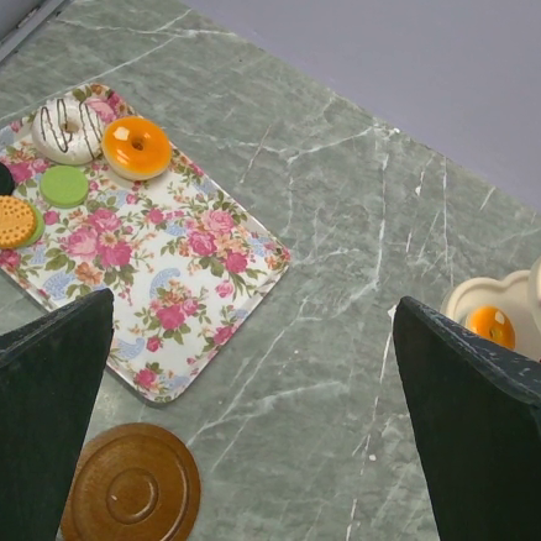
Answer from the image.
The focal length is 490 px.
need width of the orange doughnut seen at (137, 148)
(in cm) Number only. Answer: 6.8
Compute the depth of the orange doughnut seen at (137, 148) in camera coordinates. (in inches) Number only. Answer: 19.8
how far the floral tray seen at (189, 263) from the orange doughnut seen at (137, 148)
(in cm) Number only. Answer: 13.2
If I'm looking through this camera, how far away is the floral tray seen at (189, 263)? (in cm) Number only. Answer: 48.9
